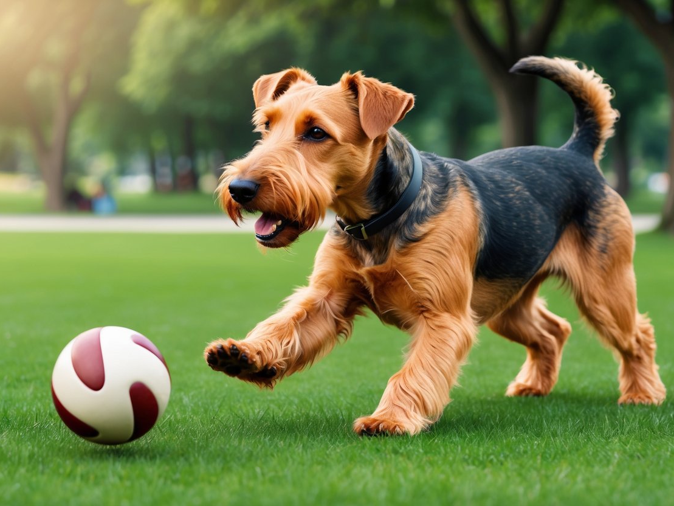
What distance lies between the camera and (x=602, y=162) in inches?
2476

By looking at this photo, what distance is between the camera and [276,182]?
14.6 feet

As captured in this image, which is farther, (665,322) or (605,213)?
(665,322)

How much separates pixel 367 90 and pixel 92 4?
102 feet

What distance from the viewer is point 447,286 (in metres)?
4.91

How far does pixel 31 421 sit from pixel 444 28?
21526 mm

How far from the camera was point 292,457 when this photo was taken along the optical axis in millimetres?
4094

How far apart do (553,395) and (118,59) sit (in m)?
38.8

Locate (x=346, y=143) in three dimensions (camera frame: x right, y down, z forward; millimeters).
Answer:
(51, -576, 4828)

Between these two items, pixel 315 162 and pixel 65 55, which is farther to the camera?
pixel 65 55

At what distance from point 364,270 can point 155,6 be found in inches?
1134

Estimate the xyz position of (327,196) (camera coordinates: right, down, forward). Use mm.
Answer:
(-47, -291, 4680)

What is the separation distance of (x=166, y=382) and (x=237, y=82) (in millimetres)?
33483

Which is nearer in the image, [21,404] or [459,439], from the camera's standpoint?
[459,439]

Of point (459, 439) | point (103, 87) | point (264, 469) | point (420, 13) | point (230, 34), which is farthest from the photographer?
point (103, 87)

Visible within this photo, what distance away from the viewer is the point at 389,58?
34.4 m

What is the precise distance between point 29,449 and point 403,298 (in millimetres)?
2030

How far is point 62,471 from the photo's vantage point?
3.77m

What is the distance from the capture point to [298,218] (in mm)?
4504

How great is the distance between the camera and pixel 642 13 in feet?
65.8

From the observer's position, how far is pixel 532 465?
3975mm

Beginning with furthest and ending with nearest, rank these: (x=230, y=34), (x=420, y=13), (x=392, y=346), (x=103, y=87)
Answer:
(x=103, y=87)
(x=230, y=34)
(x=420, y=13)
(x=392, y=346)

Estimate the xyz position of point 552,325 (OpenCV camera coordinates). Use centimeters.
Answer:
(156, 52, 659)
